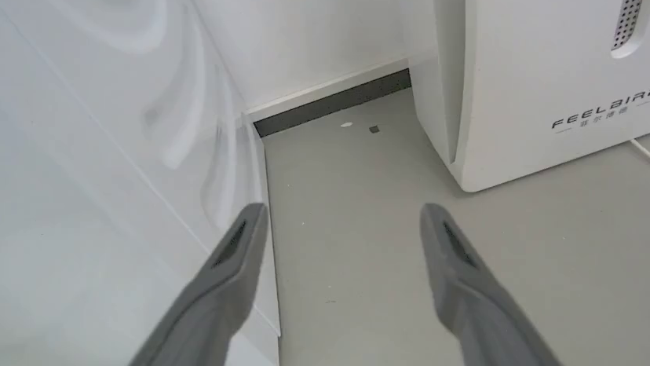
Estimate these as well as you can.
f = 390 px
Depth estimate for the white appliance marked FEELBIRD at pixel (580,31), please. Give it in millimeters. The white appliance marked FEELBIRD at pixel (580,31) sits about 385 mm away.
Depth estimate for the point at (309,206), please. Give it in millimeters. The point at (309,206) sits about 654 mm away.
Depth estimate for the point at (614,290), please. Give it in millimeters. The point at (614,290) sits about 413 mm away.
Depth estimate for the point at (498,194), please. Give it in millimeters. The point at (498,194) sits about 550 mm away.
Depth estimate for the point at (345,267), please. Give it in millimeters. The point at (345,267) sits about 545 mm away.
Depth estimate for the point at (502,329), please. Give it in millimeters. The point at (502,329) sits about 72 mm away.
